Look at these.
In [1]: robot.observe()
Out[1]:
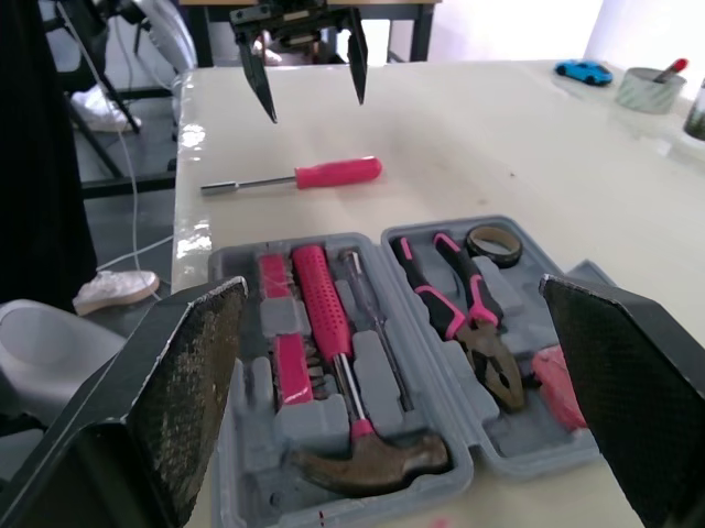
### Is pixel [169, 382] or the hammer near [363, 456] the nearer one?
Of pixel [169, 382] and the hammer near [363, 456], the shallower in depth is pixel [169, 382].

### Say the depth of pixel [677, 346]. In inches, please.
From the viewpoint of this photo, pixel [677, 346] is 2.5 inches away.

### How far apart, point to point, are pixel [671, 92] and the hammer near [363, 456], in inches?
The real-world distance between pixel [671, 92] and the hammer near [363, 456] is approximately 25.7 inches.

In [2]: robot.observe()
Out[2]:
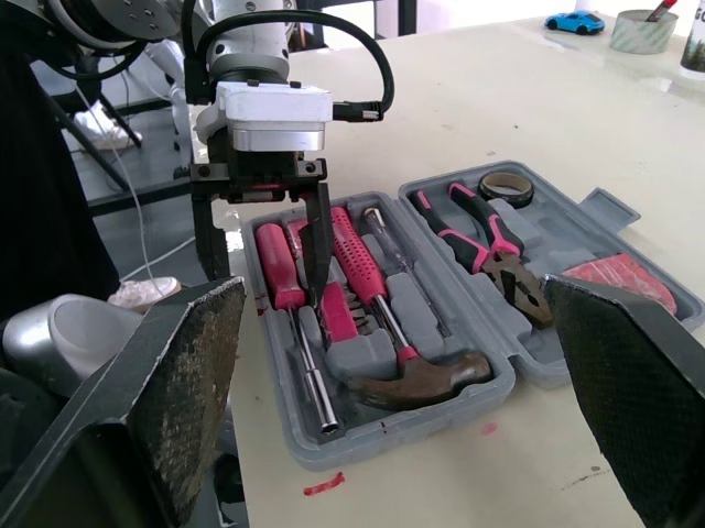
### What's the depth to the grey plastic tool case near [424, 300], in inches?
Measured from the camera, the grey plastic tool case near [424, 300] is 10.6 inches away.

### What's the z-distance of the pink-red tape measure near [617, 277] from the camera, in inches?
From the lens, the pink-red tape measure near [617, 277] is about 10.4 inches away.

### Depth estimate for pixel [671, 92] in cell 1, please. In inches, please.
The depth of pixel [671, 92] in cell 1 is 22.8 inches.

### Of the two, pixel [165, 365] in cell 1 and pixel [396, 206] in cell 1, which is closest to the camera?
The nearer to the camera, of pixel [165, 365] in cell 1 and pixel [396, 206] in cell 1, is pixel [165, 365] in cell 1.

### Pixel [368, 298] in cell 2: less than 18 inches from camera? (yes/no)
yes

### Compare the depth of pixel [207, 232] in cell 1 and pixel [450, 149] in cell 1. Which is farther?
Looking at pixel [207, 232] in cell 1 and pixel [450, 149] in cell 1, the one further back is pixel [450, 149] in cell 1.

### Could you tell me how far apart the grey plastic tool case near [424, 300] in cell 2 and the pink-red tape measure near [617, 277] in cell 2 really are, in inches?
The distance separating the grey plastic tool case near [424, 300] in cell 2 and the pink-red tape measure near [617, 277] in cell 2 is roughly 4.7 inches.

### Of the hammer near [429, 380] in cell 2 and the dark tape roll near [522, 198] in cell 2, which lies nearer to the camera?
Of the dark tape roll near [522, 198] in cell 2 and the hammer near [429, 380] in cell 2, the one nearer the lens is the hammer.

